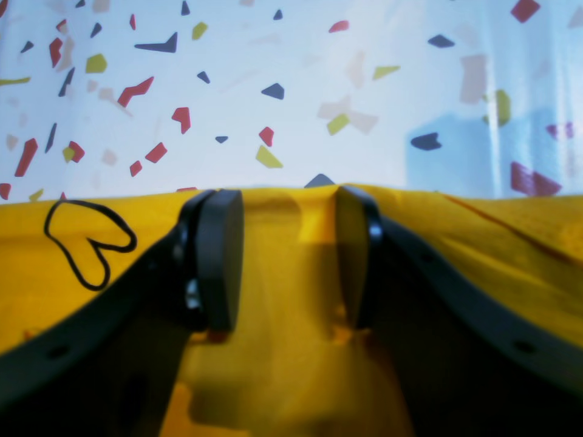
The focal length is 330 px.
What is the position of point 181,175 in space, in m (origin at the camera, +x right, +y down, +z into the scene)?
(-0.055, -0.022, 0.165)

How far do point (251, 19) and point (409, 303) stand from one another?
15.4 centimetres

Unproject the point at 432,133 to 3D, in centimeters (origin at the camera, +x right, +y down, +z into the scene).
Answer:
(5.7, -3.5, 13.6)

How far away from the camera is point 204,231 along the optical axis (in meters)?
0.086

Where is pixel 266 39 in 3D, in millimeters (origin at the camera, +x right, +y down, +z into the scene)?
(-12, -86, 161)

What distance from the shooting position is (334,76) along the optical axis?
0.491ft

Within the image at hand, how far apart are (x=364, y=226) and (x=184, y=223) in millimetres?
49

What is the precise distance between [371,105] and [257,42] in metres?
0.066

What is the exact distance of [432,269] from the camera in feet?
0.246

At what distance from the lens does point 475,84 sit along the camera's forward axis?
13.3 centimetres

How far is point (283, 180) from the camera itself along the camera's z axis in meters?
0.150

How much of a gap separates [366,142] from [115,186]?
13.0cm

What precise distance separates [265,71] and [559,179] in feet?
0.419

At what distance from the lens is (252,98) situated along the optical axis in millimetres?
159

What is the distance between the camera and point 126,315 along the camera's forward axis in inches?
2.54

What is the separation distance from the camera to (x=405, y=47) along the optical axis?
14.2 centimetres

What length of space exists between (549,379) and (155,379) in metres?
0.076

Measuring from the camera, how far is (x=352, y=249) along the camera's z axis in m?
0.101
